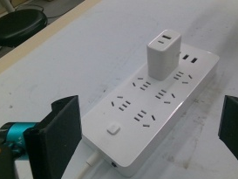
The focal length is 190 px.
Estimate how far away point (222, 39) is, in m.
0.355
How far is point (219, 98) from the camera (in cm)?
26.9
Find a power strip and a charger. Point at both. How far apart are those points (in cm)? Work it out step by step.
Power strip: pixel (153, 112), depth ≈ 22.7 cm
Charger: pixel (163, 54), depth ≈ 22.9 cm
Difference across the image ≈ 7.0 cm
Depth difference = 22.9 − 22.7 = 0.2 cm
Distance = √(difference across the image² + depth difference²) = √(7.0² + 0.2²) = 7.0 cm
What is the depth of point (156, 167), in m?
0.215
